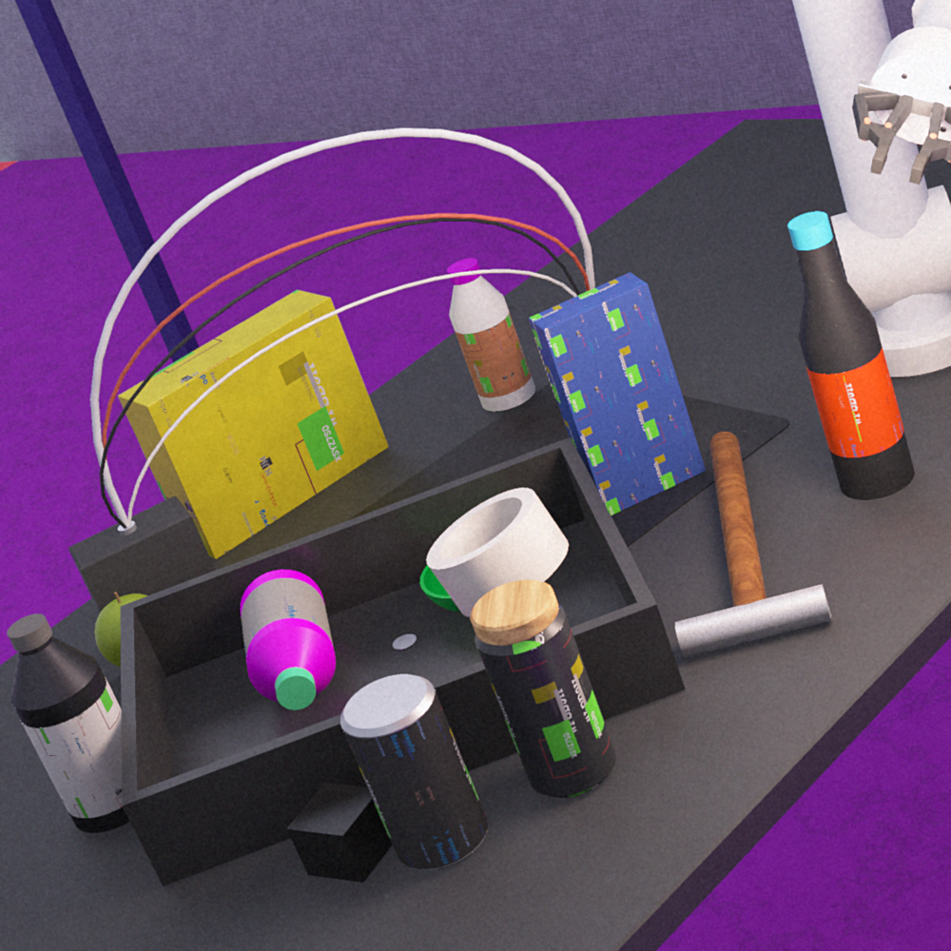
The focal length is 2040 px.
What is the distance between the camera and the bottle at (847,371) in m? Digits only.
1.6
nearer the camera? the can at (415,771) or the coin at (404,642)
can
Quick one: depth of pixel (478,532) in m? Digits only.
1.6
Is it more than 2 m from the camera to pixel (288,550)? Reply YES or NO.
NO
